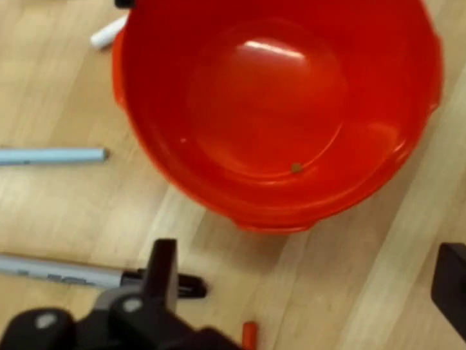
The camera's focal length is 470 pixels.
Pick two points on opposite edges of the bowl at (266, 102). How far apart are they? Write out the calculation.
Real size ≈ 14.8 cm
Edge pixels: (128, 121), (442, 93)
Size in the image = sqrt((442 - 128)^2 + (121 - 93)^2) = 315 px
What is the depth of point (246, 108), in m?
0.28
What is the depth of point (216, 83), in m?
0.28
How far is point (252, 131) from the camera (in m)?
0.28
